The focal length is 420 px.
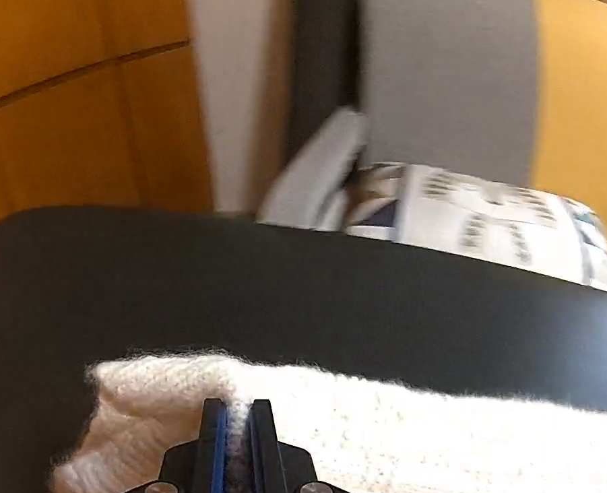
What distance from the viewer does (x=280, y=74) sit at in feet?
3.691

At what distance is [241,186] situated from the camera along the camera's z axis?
4.394ft

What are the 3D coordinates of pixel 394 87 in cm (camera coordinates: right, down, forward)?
(20.0, -33.7, 81.9)

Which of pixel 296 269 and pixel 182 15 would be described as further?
pixel 182 15

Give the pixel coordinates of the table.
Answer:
(166,285)

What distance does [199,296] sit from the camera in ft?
1.033

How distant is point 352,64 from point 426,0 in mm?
232

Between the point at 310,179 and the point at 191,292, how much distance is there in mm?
286

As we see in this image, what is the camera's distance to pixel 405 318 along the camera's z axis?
0.954 feet

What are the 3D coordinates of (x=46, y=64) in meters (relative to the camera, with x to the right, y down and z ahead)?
(-0.491, -0.389, 0.659)

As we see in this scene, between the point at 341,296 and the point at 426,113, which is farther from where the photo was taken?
the point at 426,113

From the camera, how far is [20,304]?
311mm

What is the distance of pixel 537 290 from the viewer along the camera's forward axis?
321 millimetres

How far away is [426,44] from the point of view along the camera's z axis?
2.531 feet

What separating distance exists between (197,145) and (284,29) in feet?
1.498

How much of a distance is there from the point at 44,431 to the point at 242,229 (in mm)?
256

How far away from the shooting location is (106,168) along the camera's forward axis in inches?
34.48

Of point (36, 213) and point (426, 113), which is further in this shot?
point (426, 113)
